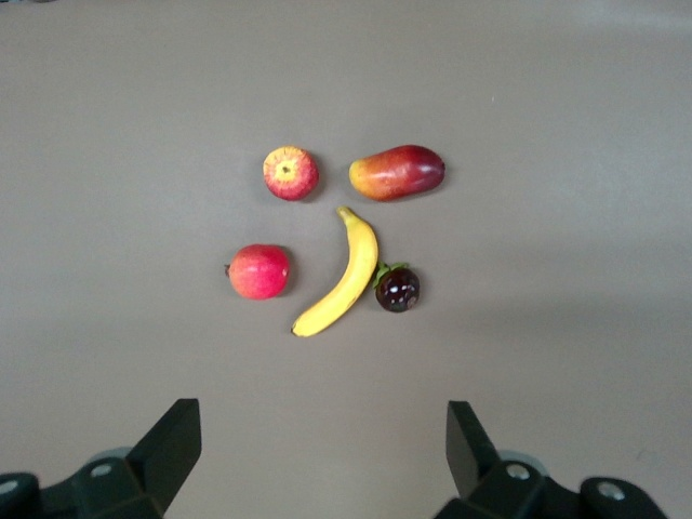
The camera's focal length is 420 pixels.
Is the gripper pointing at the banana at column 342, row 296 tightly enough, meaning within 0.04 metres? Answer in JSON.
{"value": true}
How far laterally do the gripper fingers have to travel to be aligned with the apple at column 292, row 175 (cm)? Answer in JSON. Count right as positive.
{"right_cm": -6.2}
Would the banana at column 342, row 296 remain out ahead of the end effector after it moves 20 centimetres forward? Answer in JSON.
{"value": true}
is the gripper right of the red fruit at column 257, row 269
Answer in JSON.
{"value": true}
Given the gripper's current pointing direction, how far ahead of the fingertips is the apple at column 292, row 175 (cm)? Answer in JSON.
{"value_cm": 37.7}
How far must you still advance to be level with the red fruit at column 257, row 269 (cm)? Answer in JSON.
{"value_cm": 38.0}
